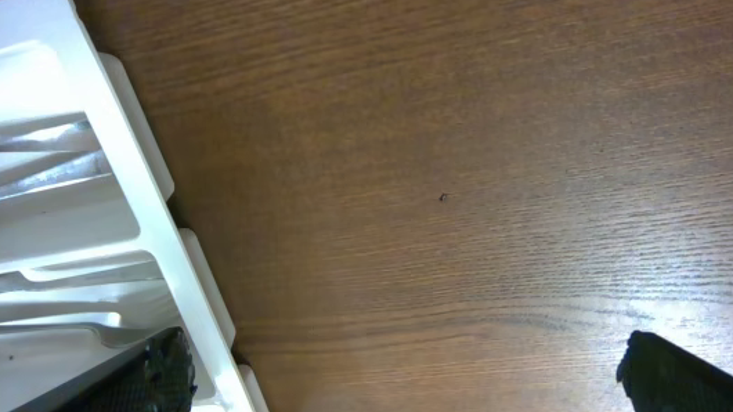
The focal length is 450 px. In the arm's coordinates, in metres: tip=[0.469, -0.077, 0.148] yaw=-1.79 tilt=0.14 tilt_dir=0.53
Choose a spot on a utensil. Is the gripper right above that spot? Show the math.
Utensil: at (83, 169)
Spot straight below the gripper: (437, 159)
Error right in the image: about -0.206 m
Error up in the image: about -0.010 m
Image right, in the arm's axes = (cos(yaw), sin(yaw)) = (cos(-1.79), sin(-1.79)) = (-0.217, -0.976)
Image up, in the arm's axes = (-sin(yaw), cos(yaw)) = (0.976, -0.217)
Move = error right * image right + error up * image up = -0.206 * (-0.217, -0.976) + (-0.010) * (0.976, -0.217) = (0.035, 0.203) m
Target = tip + move = (0.469, -0.077) + (0.035, 0.203) = (0.504, 0.126) m
Distance to move = sqrt(0.035^2 + 0.203^2) = 0.206 m
Lined up (within 0.02 m)? 0.206 >= 0.02, so no
